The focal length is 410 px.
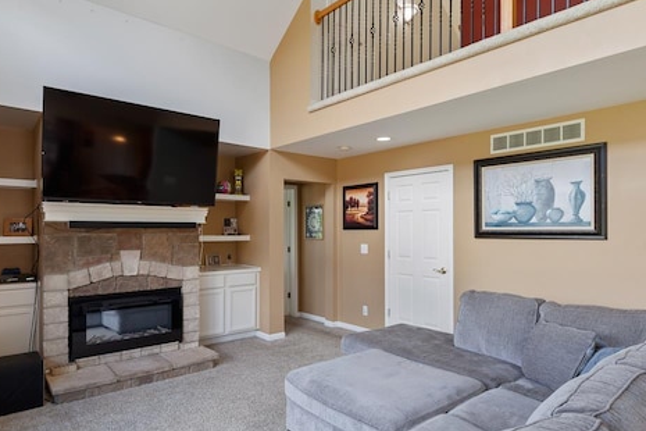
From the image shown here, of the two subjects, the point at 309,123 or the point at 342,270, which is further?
the point at 342,270

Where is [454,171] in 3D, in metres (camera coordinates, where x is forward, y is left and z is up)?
(4.54, -1.41, 0.47)

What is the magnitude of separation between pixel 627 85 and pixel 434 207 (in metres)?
2.07

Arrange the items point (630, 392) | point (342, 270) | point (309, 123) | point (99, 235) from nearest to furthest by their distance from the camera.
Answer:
point (630, 392) < point (99, 235) < point (309, 123) < point (342, 270)

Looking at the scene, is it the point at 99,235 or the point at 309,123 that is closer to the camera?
the point at 99,235

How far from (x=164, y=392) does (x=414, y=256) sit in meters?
3.09

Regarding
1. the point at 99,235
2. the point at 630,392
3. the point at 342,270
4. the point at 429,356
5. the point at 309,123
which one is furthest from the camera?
the point at 342,270

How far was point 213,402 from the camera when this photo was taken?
314cm

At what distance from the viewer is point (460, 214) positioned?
4.52 m

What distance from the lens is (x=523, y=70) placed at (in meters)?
2.82

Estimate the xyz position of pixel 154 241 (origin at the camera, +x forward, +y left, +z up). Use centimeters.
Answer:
(411, 177, -27)

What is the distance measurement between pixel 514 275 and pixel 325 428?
2.59 meters

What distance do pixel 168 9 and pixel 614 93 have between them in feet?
13.1

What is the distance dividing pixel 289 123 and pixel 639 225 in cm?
337

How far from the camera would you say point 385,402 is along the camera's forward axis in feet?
7.06

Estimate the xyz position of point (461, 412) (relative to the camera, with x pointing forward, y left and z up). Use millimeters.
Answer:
(2077, -694, -995)

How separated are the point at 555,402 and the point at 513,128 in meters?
3.31

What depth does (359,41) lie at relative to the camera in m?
4.56

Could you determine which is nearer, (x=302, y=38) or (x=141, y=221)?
(x=141, y=221)

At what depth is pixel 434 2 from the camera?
5888mm

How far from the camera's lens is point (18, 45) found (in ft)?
10.9

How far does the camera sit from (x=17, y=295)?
3.44 meters

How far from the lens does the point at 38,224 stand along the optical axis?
3741 mm
